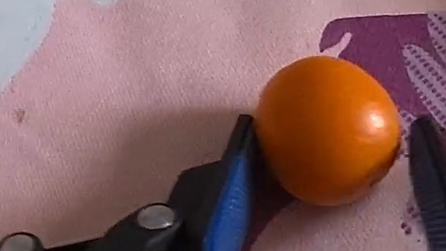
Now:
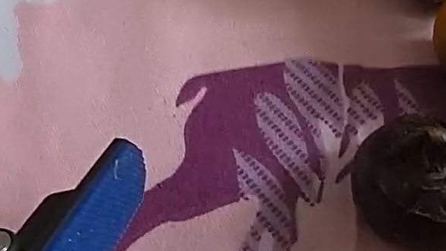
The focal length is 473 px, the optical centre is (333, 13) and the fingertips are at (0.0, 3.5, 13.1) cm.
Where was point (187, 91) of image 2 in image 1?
[330, 35]
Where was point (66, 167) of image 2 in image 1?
[190, 115]
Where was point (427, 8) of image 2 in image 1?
out of view
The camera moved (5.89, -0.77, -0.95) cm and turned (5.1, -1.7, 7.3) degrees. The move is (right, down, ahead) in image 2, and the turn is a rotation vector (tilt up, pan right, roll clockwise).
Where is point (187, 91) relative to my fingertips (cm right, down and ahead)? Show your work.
Match in image 1: (330, 35)
Lens distortion: small
Corrected for the turn = (330, 35) rotated by (-5.1, 1.7, -7.3) degrees = (350, 77)
Parallax in x = 350 - 187 = 163 px
Pixels from centre = 350 - 333 = 17 px
Depth = (focal length · move right - pixels from centre · move ahead) / parallax = (473 · 5.89 - 17 · (-0.95)) / 163 = (2785.97 - (-16.15)) / 163 = 2802.12 / 163 = 17.2 cm
Right of the camera ≈ -5.6 cm
Down from the camera ≈ 3.0 cm
From the fingertips = (right, down, depth) - fingertips = (-5.6, 3.0, 17.2) - (0.0, 3.5, 13.1) = (-5.6, -0.5, 4.1) cm
Between the fingers? no
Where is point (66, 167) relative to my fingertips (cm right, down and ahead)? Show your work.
Match in image 1: (190, 115)
Lens distortion: too large to triangulate
Depth by eye ≈ 13.7 cm
Right of the camera ≈ -9.2 cm
Down from the camera ≈ 5.3 cm
From the fingertips = (right, down, depth) - fingertips = (-9.2, 5.3, 13.7) - (0.0, 3.5, 13.1) = (-9.2, 1.8, 0.6) cm
Between the fingers? no
